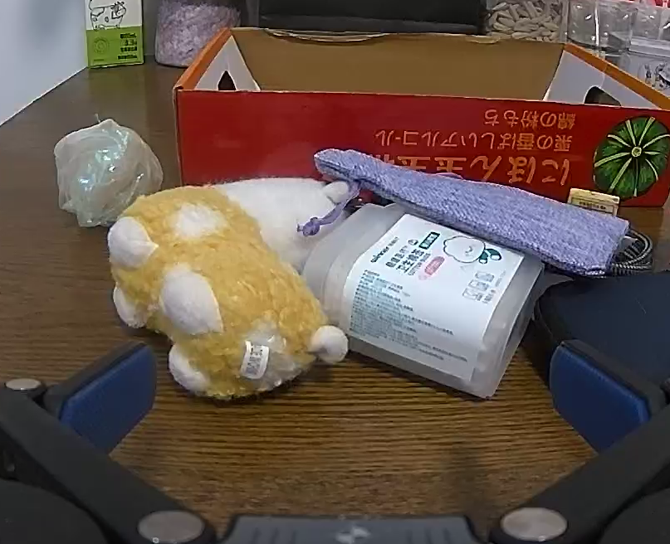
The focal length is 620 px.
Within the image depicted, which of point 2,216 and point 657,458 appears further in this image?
point 2,216

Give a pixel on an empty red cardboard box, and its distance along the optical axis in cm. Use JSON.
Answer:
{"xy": [427, 128], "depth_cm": 35.3}

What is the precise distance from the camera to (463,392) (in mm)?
231

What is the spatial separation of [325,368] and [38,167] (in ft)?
0.995

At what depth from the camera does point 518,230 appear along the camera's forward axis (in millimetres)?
246

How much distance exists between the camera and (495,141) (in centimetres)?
35.9

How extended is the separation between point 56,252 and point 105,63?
474 mm

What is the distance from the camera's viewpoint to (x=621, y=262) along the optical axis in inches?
11.15

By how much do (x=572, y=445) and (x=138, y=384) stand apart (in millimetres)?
156

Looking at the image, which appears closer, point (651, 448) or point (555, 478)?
point (651, 448)

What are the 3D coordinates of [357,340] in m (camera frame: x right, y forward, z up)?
(0.009, 0.241, -0.027)

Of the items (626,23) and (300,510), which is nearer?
(300,510)

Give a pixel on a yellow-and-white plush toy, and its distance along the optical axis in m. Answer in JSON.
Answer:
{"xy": [219, 294], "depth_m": 0.203}

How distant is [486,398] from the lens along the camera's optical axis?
0.235 meters

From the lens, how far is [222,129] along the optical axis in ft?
1.145

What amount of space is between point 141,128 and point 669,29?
698 mm

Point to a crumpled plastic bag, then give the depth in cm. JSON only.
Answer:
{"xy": [103, 174], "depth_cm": 31.3}

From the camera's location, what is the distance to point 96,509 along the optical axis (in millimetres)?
67

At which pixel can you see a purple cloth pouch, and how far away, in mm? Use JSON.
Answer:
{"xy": [468, 203], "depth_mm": 261}

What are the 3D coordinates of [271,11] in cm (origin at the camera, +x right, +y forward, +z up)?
(-7.5, 66.3, 29.6)

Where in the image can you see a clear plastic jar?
(427, 303)

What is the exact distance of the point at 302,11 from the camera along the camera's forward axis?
0.663m
